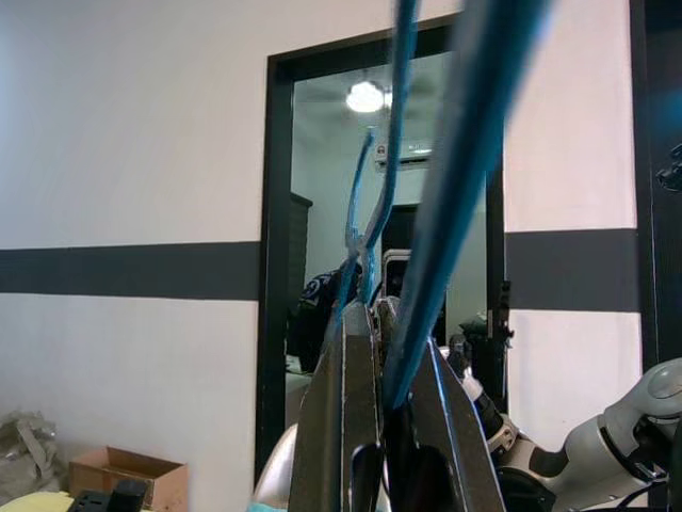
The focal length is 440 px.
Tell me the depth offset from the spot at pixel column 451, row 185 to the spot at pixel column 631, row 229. The gap is 0.962 metres.
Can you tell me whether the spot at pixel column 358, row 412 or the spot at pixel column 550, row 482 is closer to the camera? the spot at pixel column 358, row 412
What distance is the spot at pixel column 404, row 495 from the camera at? It's about 0.067 metres away.
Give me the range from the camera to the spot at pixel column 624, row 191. Roughly 1.017 metres from the viewpoint.
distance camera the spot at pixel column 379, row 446 I'd say 0.064 metres.
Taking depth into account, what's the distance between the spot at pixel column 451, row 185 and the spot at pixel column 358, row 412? It comes to 0.037 metres.
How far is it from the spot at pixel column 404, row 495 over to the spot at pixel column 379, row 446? Somewhere around 0.010 metres.
